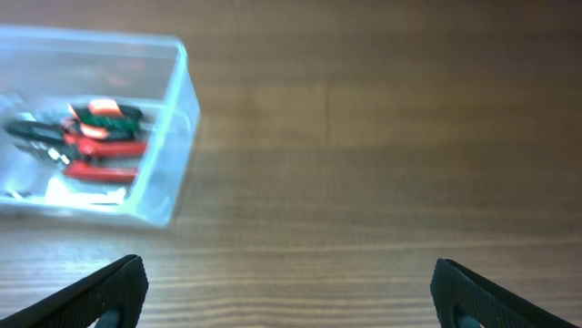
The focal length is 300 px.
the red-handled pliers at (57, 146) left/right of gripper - left
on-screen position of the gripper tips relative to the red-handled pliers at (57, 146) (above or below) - below
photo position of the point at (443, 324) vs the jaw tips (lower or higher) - lower
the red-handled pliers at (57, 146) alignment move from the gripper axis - left 278 mm and down 56 mm
